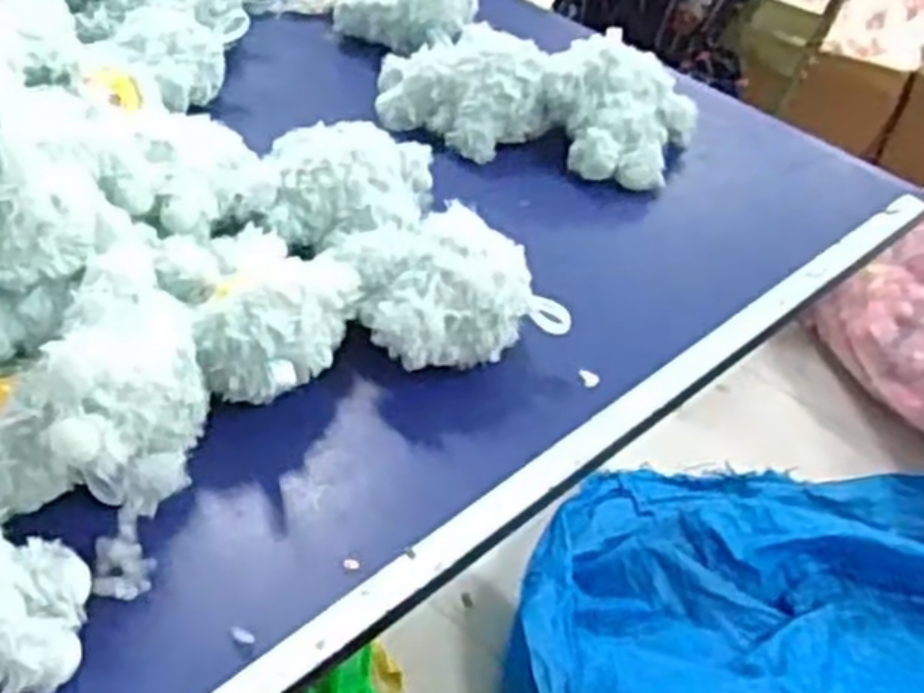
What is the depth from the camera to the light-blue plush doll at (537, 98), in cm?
84.4
